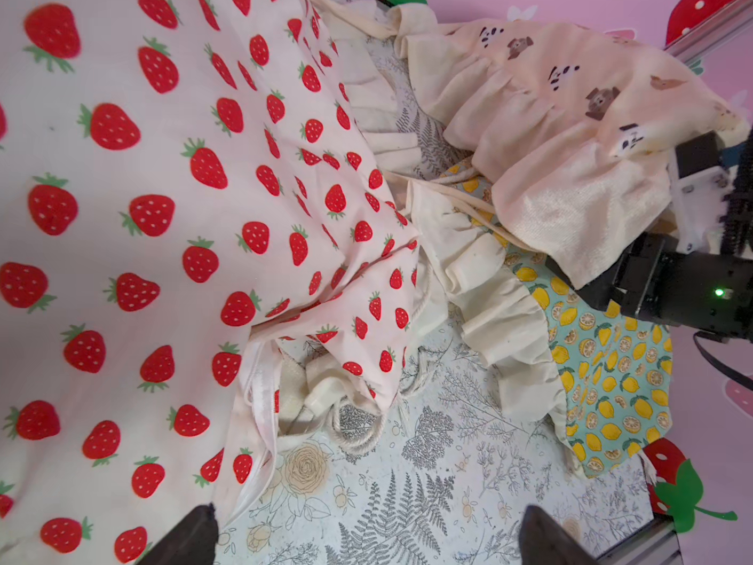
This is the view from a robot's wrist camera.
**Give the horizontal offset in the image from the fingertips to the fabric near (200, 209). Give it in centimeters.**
8.1 centimeters to the left

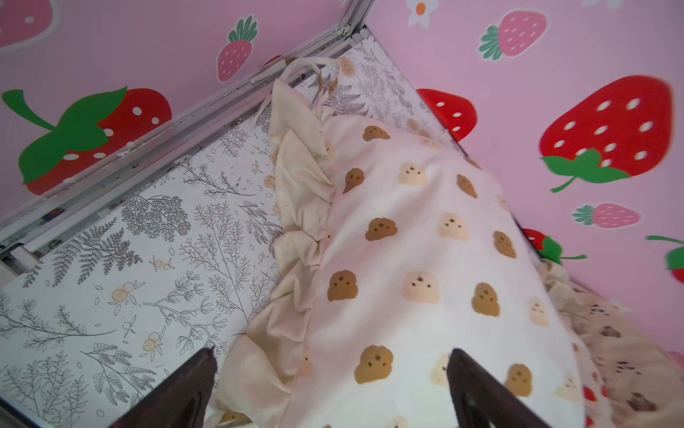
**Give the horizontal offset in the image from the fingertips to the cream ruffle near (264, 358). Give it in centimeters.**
7.6 centimeters to the left

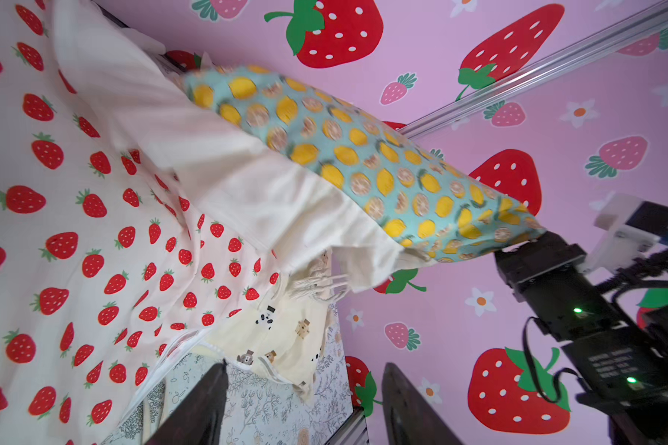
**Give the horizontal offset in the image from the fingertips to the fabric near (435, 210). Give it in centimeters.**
13.1 centimeters to the right

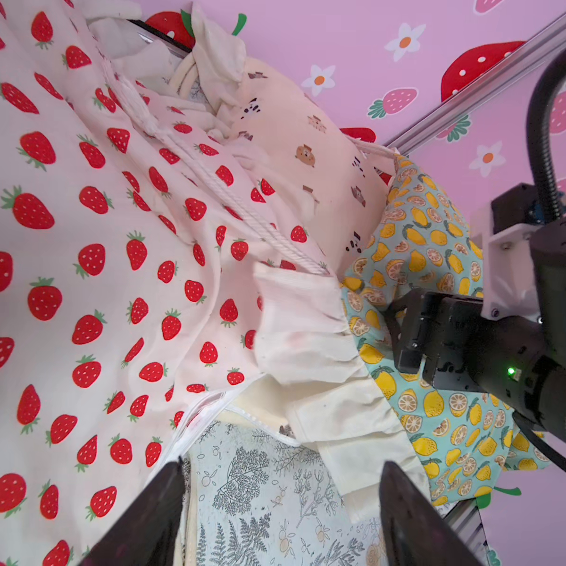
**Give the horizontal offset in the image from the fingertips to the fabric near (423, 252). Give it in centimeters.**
13.4 centimeters to the right

